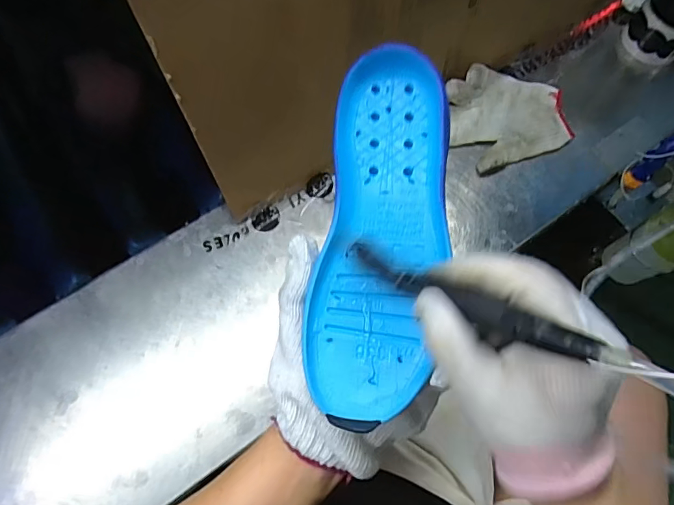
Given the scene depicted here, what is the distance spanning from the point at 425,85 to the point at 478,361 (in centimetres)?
17.8

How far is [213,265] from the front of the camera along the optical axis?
20.02 inches

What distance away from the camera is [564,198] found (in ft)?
1.750

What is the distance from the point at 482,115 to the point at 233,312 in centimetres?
37.3

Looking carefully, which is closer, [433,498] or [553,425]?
[553,425]

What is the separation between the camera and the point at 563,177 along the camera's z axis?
53.9 cm

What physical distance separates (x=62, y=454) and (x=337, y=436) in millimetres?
335

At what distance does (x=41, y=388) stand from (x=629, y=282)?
2.466 ft

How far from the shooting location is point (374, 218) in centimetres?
28.9

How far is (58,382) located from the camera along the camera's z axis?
0.474 meters

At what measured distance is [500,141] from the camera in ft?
1.759

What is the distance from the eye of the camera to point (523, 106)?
1.816 ft

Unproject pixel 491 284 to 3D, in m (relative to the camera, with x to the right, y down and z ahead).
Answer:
(0.068, 0.014, 0.197)

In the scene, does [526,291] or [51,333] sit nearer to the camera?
[526,291]

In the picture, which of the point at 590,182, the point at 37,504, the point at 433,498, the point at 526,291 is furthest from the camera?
the point at 590,182

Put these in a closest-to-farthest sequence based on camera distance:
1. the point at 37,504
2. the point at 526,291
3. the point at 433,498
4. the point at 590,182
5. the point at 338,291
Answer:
the point at 526,291
the point at 338,291
the point at 433,498
the point at 37,504
the point at 590,182

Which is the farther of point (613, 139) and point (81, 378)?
point (613, 139)

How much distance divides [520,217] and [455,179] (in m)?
0.089

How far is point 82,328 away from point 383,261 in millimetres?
363

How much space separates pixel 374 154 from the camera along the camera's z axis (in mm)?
293

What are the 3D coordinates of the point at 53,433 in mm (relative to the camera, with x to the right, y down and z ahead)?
(-278, 178, 461)

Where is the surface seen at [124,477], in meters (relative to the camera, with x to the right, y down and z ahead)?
(-0.203, 0.216, 0.446)

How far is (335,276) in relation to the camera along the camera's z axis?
0.286m
